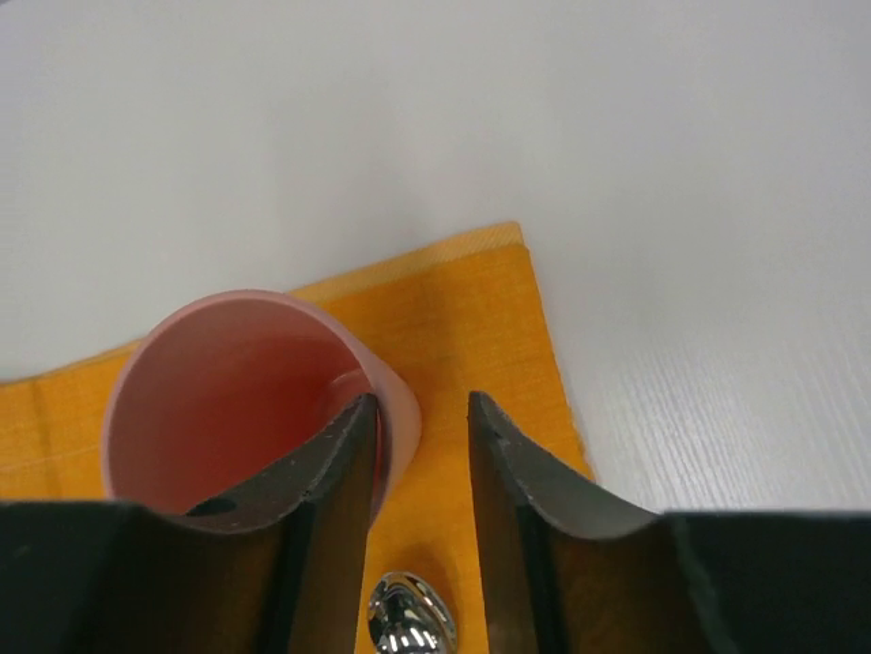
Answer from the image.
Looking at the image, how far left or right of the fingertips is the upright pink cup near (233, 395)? left 7.6 centimetres
